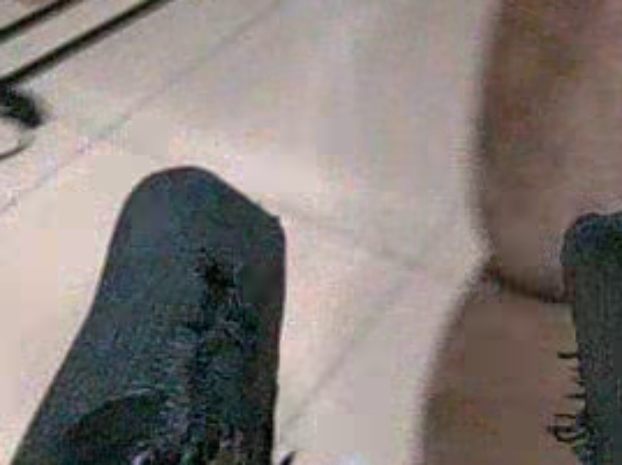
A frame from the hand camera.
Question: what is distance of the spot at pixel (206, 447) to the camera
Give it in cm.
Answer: 6.4 centimeters

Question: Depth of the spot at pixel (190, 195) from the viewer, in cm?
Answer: 8.7 centimeters

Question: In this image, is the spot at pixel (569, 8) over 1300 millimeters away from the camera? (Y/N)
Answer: N

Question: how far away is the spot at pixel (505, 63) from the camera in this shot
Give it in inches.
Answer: 22.4 inches

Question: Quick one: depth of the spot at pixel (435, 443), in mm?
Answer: 626 millimeters

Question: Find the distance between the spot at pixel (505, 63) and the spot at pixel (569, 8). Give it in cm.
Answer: 5.1 centimeters

